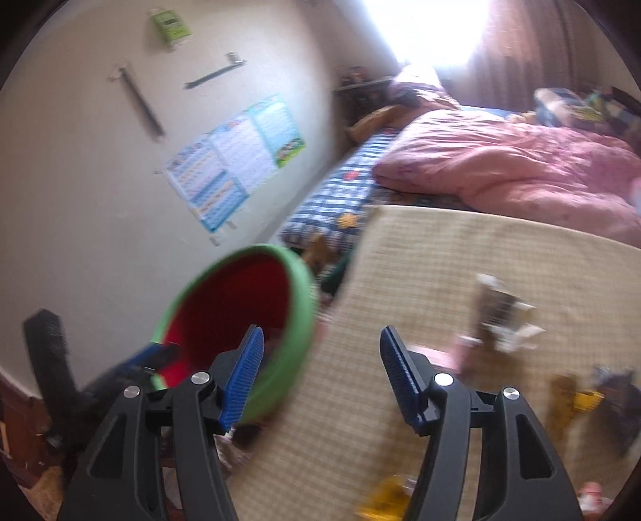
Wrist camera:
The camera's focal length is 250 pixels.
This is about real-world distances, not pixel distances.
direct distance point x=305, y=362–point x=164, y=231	1406 mm.
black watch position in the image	Can't see any black watch.
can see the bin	YES.
